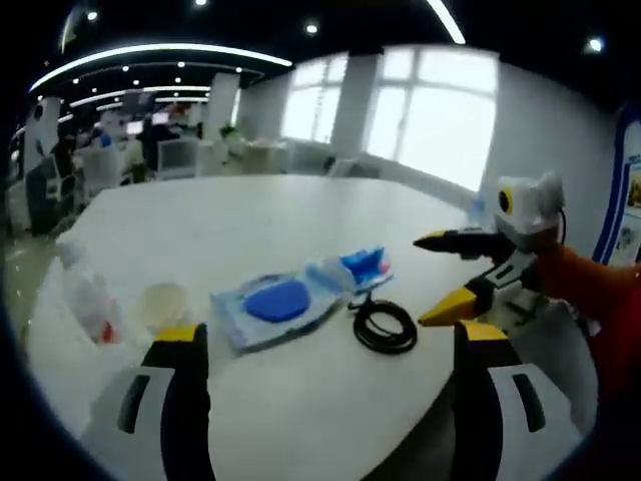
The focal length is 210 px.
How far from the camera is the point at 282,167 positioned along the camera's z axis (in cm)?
273.5

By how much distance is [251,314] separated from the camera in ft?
0.915

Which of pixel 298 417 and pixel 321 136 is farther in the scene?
pixel 321 136

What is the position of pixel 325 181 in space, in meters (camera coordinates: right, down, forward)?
(-0.026, -0.328, 1.269)

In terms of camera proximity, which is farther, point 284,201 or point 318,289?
point 284,201

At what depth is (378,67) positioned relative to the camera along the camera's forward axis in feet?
7.529

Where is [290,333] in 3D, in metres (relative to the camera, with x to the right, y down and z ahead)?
(-0.054, 0.136, 0.272)

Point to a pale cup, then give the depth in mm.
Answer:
[163,301], 172 mm

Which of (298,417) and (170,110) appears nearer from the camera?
(298,417)

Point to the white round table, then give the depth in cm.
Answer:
(249, 215), 60.8 cm

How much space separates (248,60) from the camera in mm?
3393

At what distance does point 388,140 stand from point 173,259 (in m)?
2.770

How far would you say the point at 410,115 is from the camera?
2216 millimetres

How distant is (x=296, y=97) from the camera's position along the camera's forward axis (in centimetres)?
366.4

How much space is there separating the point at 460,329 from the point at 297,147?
276.0 cm

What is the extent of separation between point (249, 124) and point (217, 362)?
6276mm

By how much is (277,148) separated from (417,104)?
2149 millimetres

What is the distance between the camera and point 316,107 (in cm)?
333.0

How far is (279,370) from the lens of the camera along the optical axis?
0.217m

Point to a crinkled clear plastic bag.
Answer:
[88,300]
